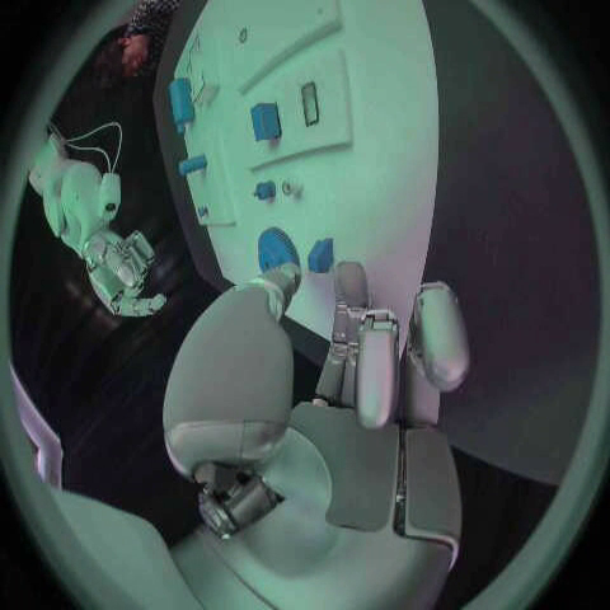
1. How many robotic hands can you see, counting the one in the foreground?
There are two robotic hands in view.
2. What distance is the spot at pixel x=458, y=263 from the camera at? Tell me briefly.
Close to 8.6 centimetres.
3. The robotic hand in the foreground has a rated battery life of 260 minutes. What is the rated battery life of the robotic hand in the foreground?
260 minutes
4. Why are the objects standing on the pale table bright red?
They aren't red; the objects standing out on the pale table are blue.
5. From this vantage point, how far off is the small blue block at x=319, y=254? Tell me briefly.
13.4 centimetres from the camera.
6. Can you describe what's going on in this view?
A grey robotic hand is in the foreground, reaching toward a pale tabletop with several blue objects and flat white boards on it. Another robotic hand and arm can be seen to the left against a dark floor. Part of a person shows at the top left, and the whole view has a greenish tint with a round dark border.
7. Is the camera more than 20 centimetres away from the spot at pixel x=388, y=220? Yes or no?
no
